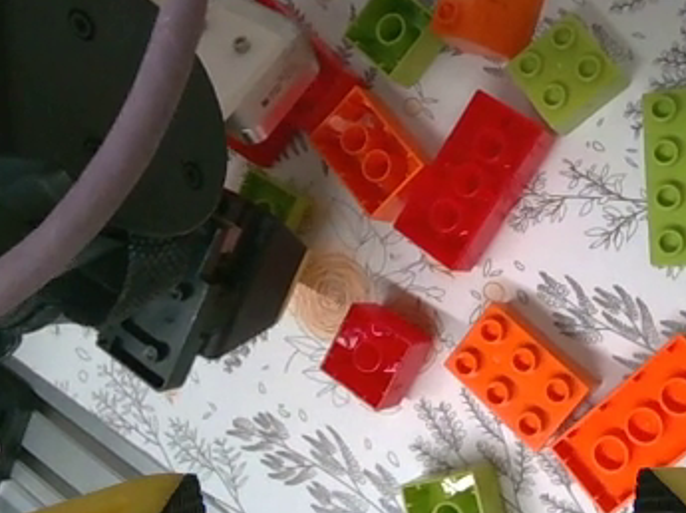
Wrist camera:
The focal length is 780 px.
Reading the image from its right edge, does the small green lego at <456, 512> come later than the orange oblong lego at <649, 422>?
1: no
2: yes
2: yes
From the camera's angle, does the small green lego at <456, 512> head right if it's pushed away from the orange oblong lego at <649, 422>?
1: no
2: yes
1: no
